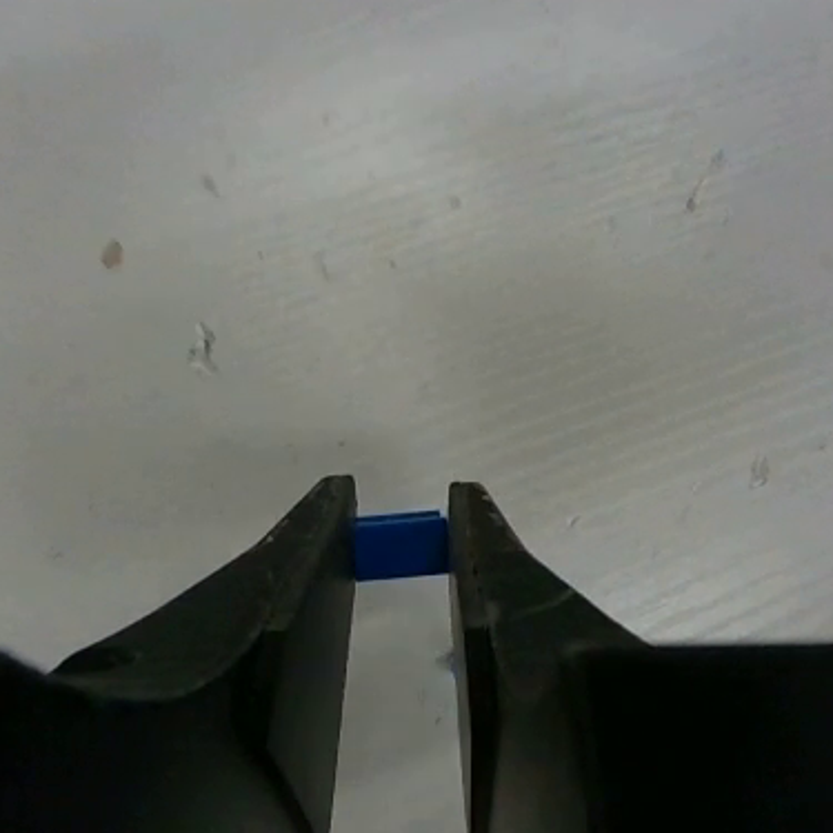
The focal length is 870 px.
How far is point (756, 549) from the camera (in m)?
0.187
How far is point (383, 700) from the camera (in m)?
0.177
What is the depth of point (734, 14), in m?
0.197
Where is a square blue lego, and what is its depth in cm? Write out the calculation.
Location: (403, 543)
Opposite edges: (399, 515), (403, 579)
Span in the image = sqrt((403 - 399)^2 + (579 - 515)^2) = 64 px
True span ≈ 1.1 cm
Depth = focal length * true span / span in the image = 870 * 1.1 / 64 = 15.0 cm
